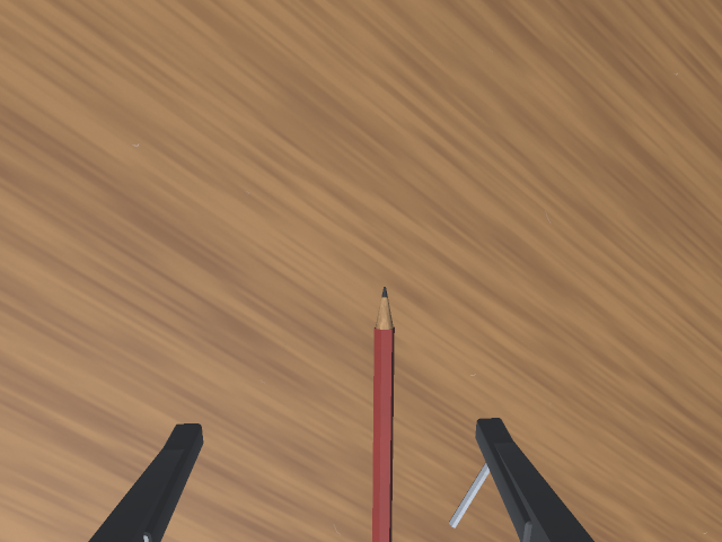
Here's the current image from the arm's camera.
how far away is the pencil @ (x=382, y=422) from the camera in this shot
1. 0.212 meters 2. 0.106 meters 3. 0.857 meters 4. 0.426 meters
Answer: 1
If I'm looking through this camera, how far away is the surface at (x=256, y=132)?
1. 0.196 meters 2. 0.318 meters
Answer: 1
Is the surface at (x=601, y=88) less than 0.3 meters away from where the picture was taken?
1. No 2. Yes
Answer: 2
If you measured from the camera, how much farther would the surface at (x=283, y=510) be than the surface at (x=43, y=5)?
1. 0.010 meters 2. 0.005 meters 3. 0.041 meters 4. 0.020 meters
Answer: 3
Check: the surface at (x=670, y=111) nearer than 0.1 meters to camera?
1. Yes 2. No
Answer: 2
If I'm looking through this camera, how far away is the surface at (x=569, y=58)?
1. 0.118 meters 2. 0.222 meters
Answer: 2
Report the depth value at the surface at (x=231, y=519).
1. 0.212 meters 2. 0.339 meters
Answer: 1
